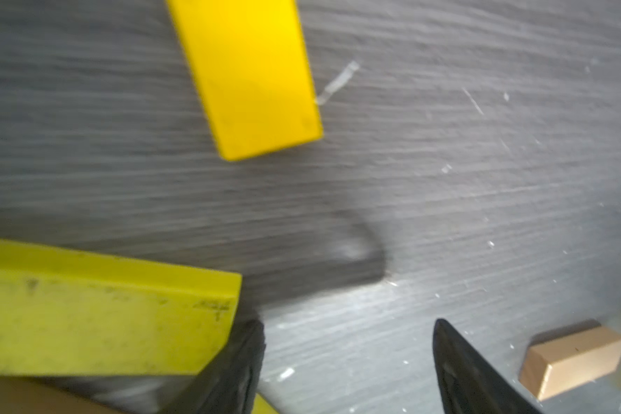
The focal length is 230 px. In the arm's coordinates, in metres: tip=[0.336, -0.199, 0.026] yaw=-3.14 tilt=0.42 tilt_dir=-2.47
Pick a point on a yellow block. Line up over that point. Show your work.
Yellow block: at (250, 72)
Spot straight below the gripper: (334, 317)
Gap right in the picture: about -0.028 m
Gap up in the picture: about 0.088 m
Picture right, in the arm's axes = (cos(yaw), sin(yaw)) = (cos(-3.14), sin(-3.14)) = (-1.000, -0.002)
Picture up, in the arm's axes = (-sin(yaw), cos(yaw)) = (0.002, -1.000)
Move = gap right * picture right + gap up * picture up = -0.028 * (-1.000, -0.002) + 0.088 * (0.002, -1.000) = (0.028, -0.088) m
Goal = tip + move = (0.336, -0.199) + (0.028, -0.088) = (0.364, -0.287) m
Length of the move = sqrt(0.028^2 + (-0.088)^2) = 0.092 m
Lined up to begin with (within 0.02 m)? 0.092 >= 0.02, so no
